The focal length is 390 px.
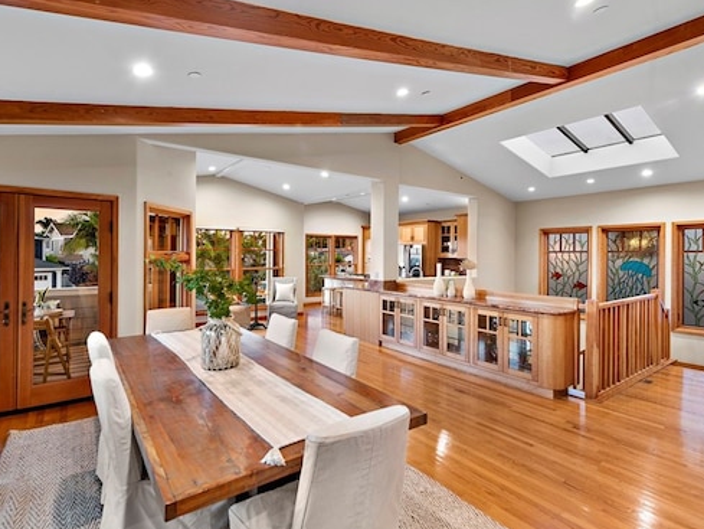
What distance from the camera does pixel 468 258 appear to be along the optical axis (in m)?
7.79

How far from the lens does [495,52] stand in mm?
3124

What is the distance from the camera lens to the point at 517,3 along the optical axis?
2.41 m

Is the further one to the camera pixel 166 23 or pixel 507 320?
pixel 507 320

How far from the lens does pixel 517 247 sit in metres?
8.40

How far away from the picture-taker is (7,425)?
9.75 feet

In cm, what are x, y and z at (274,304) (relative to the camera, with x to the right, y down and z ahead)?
(-153, 78, 740)

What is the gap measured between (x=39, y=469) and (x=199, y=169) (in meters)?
5.41

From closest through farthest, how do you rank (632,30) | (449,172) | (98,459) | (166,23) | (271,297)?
(166,23)
(98,459)
(632,30)
(449,172)
(271,297)

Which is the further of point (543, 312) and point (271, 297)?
point (271, 297)

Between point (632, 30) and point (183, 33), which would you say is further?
point (632, 30)

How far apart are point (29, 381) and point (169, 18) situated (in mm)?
3311

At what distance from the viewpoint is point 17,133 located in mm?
3027

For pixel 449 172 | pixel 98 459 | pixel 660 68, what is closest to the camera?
pixel 98 459

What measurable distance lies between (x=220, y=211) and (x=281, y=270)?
2.02 meters

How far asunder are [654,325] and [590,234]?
8.85ft

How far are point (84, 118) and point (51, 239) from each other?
121cm

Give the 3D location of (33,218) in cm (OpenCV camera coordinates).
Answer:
(-282, -41, 319)

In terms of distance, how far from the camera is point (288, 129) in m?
4.30

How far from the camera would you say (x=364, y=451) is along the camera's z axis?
1.29 meters

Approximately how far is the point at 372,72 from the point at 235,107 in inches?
51.8

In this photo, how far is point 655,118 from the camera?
4639mm

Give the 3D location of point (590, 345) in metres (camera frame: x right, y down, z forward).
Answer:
(2.33, 0.79, 4.00)
